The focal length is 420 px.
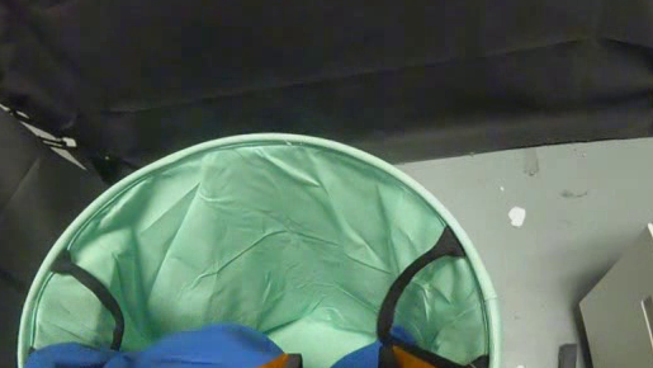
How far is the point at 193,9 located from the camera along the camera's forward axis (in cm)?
68.8

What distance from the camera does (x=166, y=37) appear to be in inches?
28.85

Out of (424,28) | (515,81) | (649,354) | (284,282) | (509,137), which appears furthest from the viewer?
(509,137)

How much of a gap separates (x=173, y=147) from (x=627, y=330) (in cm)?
106.3

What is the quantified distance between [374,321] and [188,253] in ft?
1.021

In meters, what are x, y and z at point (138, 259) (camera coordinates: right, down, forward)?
(-0.207, 0.094, 0.410)

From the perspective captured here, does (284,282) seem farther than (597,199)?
No

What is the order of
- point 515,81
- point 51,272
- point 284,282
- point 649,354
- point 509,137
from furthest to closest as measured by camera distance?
point 509,137
point 515,81
point 284,282
point 649,354
point 51,272

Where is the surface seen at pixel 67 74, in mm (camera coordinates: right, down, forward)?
(-594, -288, 771)

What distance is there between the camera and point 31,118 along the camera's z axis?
86.0 cm

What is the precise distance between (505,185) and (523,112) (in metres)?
0.219

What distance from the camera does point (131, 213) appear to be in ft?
1.266

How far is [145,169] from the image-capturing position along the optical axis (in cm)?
37.9

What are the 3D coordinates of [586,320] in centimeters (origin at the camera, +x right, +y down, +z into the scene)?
(47.1, 27.8, 59.2)

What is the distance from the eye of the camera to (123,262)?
0.386 meters

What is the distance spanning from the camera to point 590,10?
26.95 inches

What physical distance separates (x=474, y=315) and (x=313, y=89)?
725 mm

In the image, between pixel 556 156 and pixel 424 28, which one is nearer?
pixel 424 28

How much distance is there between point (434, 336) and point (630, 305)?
37.4cm

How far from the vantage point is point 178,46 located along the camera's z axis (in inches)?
29.68

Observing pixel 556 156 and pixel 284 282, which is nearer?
pixel 284 282

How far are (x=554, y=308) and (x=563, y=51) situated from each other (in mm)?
648

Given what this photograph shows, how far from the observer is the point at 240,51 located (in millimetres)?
783
